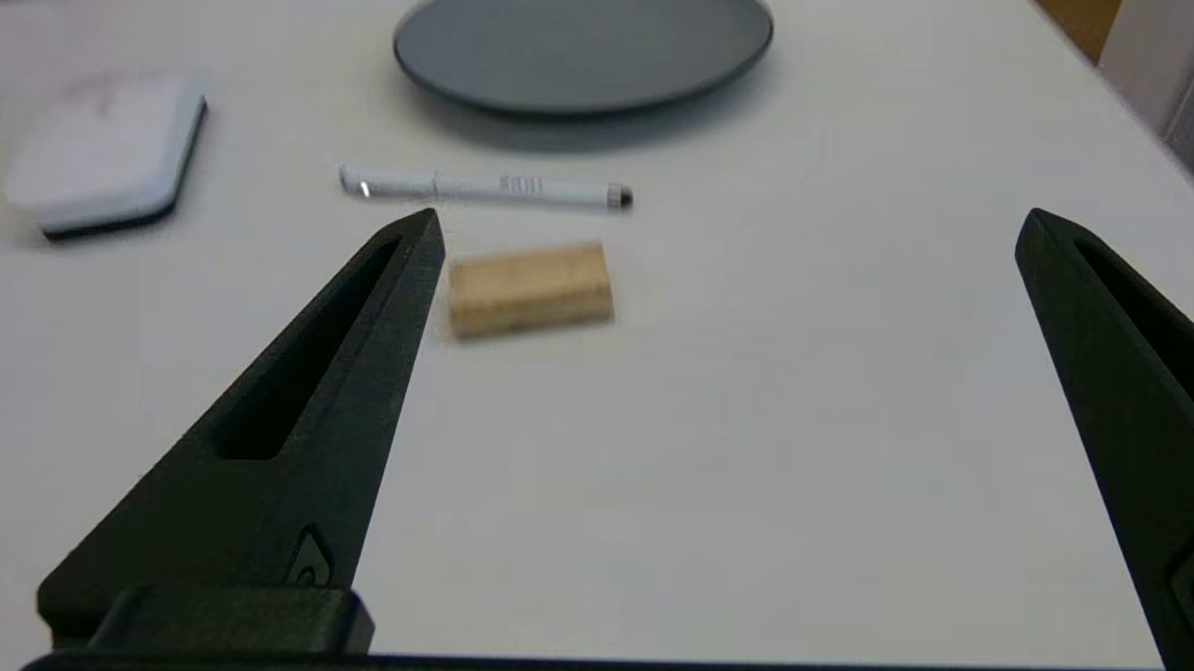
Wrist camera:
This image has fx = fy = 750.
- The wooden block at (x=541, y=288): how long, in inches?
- 2.2 in
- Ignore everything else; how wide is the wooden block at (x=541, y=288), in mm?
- 28 mm
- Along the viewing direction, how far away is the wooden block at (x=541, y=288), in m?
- 0.261 m
